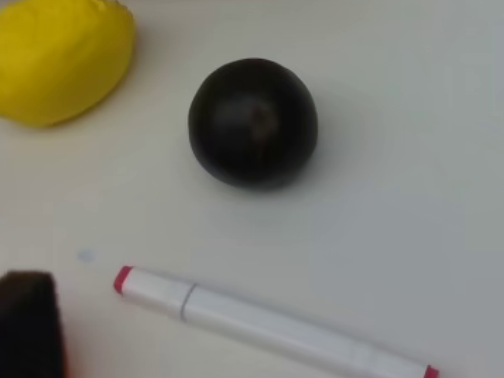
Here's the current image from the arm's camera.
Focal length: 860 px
An arm moving in from the image's right side grabs the first object it reaches horizontally. Which is it, the lemon or the dark green round fruit @ (251, 109)? Answer: the dark green round fruit
Turn this photo 90° to the right: does the lemon end up below or above the dark green round fruit @ (251, 109)? Answer: above
Taking image rows numbered from the top, is the row of the lemon minus the row of the dark green round fruit @ (251, 109) negative or positive? Answer: negative
